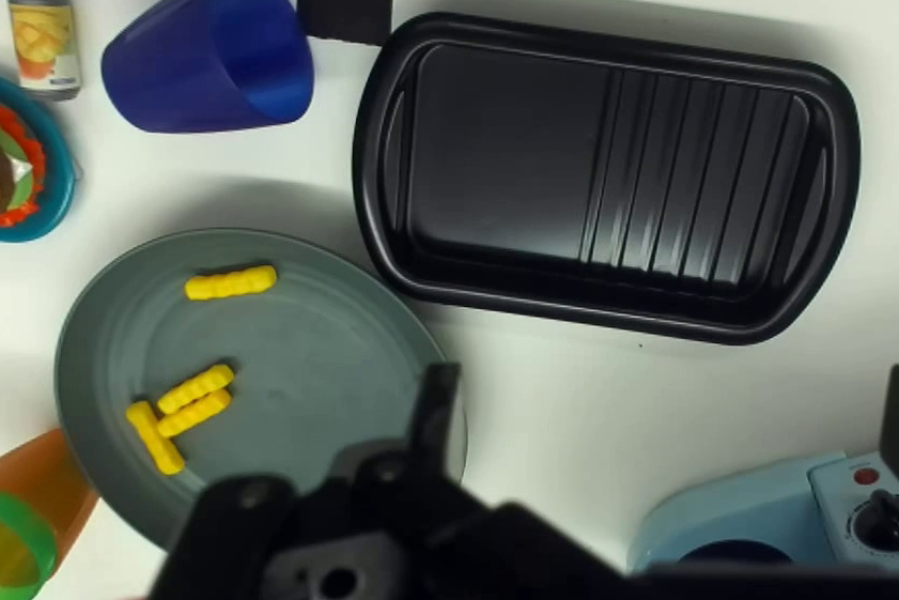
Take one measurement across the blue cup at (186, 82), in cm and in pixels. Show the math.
Physical size: about 10.1 cm
Edges: (126, 119), (296, 18)
Size in the image = sqrt((296 - 126)^2 + (119 - 18)^2) = 198 px
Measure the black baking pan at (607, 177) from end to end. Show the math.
Physical size: about 25.7 cm
Edges: (355, 144), (851, 215)
Size in the image = sqrt((851 - 355)^2 + (215 - 144)^2) = 501 px
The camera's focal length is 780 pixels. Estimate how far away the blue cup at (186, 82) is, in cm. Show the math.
Distance = focal length * physical size / size in the image = 780 * 10.1 / 198 = 39.8 cm
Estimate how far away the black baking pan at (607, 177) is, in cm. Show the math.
Distance = focal length * physical size / size in the image = 780 * 25.7 / 501 = 40.0 cm
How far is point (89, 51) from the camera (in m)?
0.436
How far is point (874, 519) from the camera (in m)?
0.398
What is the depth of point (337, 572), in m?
0.114
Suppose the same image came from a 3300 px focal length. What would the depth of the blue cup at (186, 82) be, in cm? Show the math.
Distance = focal length * physical size / size in the image = 3300 * 10.1 / 198 = 168.3 cm
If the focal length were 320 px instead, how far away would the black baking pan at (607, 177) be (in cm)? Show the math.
Distance = focal length * physical size / size in the image = 320 * 25.7 / 501 = 16.4 cm
